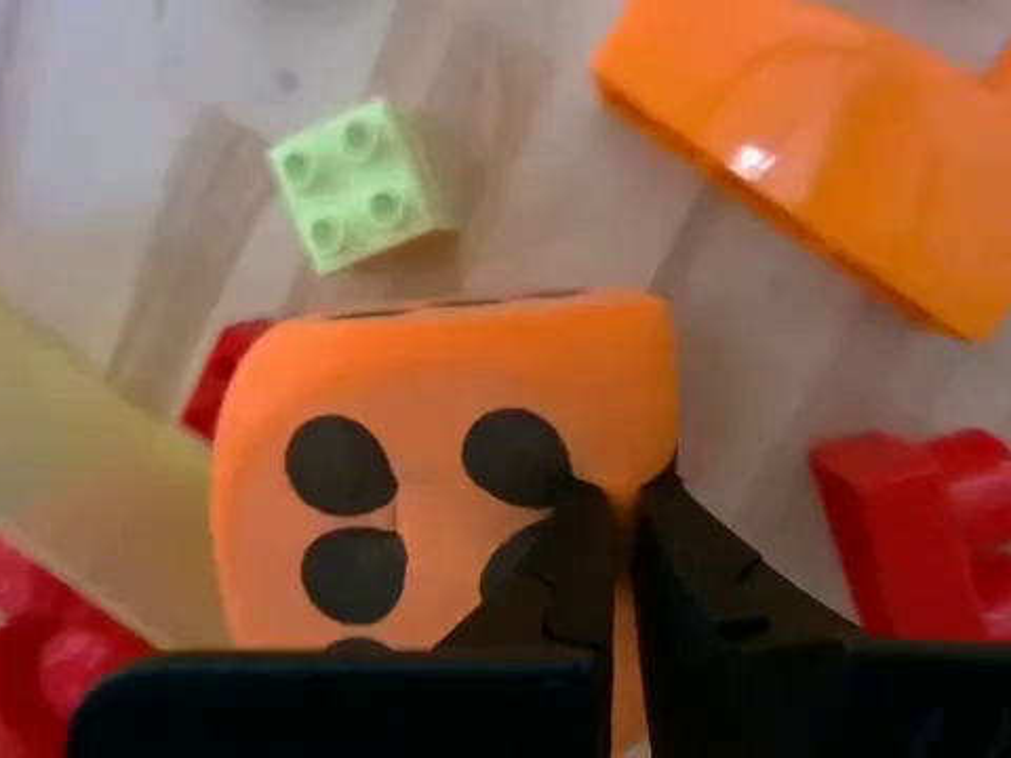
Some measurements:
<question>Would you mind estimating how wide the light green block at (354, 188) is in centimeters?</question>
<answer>Roughly 3.5 cm.</answer>
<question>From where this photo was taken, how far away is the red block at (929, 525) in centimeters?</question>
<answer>Roughly 13.7 cm.</answer>
